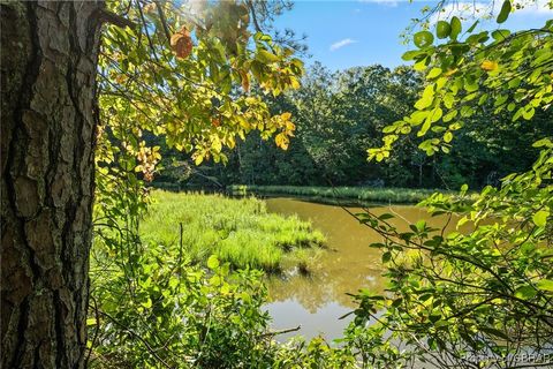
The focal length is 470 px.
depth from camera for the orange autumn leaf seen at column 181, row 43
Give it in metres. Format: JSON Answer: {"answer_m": 1.52}
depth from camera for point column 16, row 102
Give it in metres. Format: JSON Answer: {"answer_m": 1.38}
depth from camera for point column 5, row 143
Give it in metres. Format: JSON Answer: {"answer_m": 1.38}
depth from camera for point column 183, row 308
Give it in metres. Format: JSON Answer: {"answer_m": 1.97}
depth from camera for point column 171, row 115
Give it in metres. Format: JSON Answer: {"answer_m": 1.86}
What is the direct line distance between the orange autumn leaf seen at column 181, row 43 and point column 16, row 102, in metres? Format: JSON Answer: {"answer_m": 0.52}
